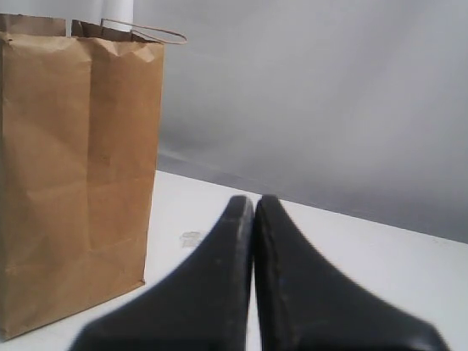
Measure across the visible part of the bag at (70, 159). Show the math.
Physical size ≈ 26.9 cm
Edge pixels: (70, 36), (70, 314)
Apparent size = 314 − 36 = 278 px
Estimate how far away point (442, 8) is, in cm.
68.1
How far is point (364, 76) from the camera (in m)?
0.746
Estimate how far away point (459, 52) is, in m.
0.691
